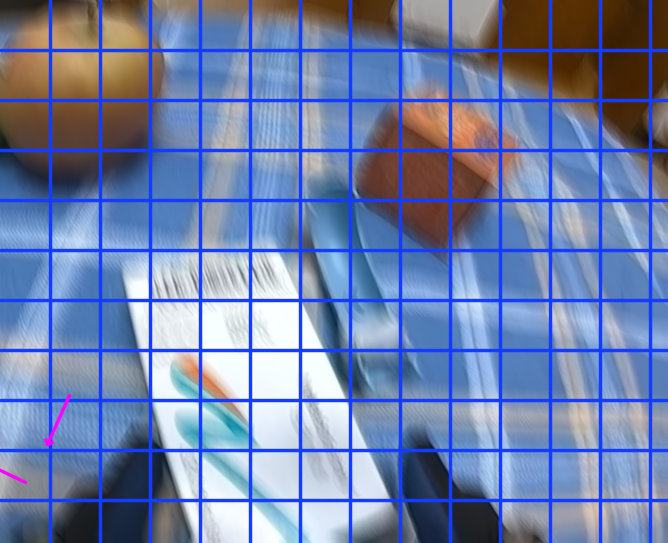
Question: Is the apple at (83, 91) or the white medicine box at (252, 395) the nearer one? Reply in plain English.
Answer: The white medicine box is closer.

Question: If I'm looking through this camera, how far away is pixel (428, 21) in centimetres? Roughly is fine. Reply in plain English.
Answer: The depth is 154 cm.

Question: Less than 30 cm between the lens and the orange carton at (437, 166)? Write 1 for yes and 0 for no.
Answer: 1

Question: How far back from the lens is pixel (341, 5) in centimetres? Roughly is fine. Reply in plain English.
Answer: About 168 cm.

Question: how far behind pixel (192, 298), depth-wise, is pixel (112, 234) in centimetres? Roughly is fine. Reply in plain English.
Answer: By about 3 cm.

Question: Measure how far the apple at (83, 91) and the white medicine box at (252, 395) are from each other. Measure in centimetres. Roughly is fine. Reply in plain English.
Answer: My estimate is 12 cm.

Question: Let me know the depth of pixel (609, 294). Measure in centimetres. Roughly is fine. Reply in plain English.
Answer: Close to 22 cm.

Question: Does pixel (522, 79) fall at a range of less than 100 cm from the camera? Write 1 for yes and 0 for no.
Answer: 0

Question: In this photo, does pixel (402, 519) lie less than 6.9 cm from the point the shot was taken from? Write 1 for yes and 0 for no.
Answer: 0

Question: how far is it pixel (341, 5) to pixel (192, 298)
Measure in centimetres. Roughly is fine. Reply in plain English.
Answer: Best guess: 189 cm.

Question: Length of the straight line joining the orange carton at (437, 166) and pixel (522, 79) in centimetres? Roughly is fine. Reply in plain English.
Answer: Just about 214 cm.

